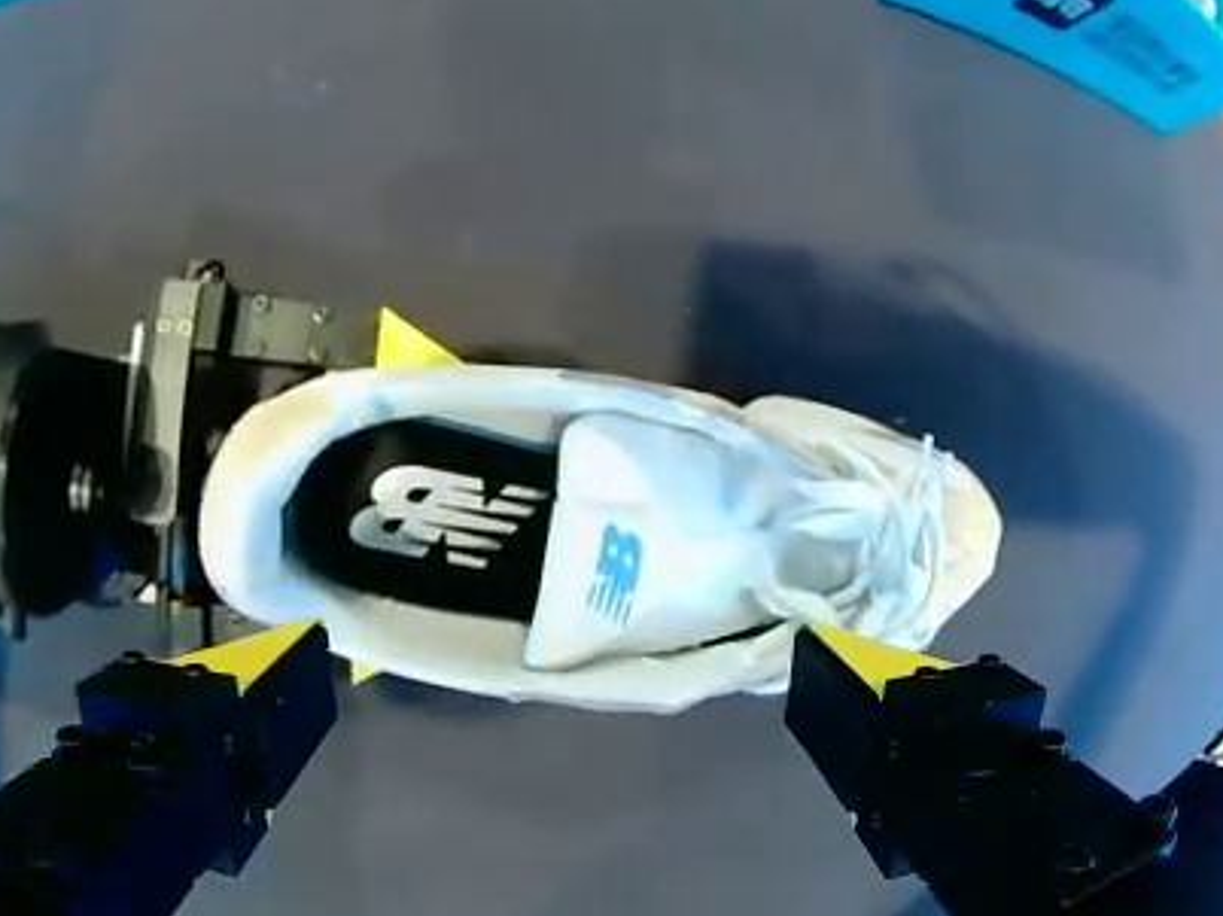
**If the white tongue were in the middle of the frame, which direction, right or left, would the camera turn to put the black insole there instead?**
left

**From the camera's view, the white tongue is not on which side of the black insole: right or left?**
left

